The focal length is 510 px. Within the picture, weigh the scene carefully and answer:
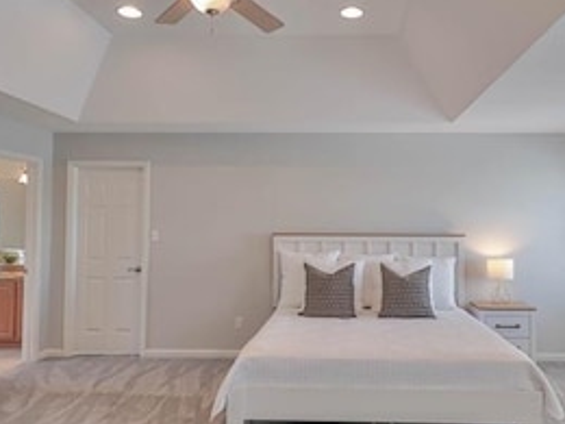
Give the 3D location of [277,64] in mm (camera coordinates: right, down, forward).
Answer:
(2, -1281, 4646)

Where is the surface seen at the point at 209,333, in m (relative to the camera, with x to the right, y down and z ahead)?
(-0.73, 1.33, 5.48)

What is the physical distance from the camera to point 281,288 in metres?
5.14

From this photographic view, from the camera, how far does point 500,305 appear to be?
4.59m

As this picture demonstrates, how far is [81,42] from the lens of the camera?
14.8ft

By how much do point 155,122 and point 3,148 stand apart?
1.36 m

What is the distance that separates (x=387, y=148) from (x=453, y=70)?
5.19ft

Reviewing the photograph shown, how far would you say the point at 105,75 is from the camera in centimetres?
492

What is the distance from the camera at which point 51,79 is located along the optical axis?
14.7 feet

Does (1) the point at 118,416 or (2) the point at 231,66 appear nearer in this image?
(1) the point at 118,416

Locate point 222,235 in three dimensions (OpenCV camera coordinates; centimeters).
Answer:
(-58, 29, 552)

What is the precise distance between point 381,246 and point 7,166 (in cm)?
501

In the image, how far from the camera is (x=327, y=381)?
10.2ft

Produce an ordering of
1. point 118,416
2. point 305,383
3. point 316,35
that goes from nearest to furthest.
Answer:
point 305,383, point 118,416, point 316,35

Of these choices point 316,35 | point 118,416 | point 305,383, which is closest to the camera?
point 305,383

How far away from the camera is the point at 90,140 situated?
5.81 m

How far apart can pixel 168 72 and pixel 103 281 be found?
7.79ft

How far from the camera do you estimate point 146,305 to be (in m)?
5.56

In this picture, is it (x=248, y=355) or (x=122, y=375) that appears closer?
(x=248, y=355)

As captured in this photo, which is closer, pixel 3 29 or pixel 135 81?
pixel 3 29

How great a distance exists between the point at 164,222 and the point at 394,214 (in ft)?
8.06

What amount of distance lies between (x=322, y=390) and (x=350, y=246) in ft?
7.58

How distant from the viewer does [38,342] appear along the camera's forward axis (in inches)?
218
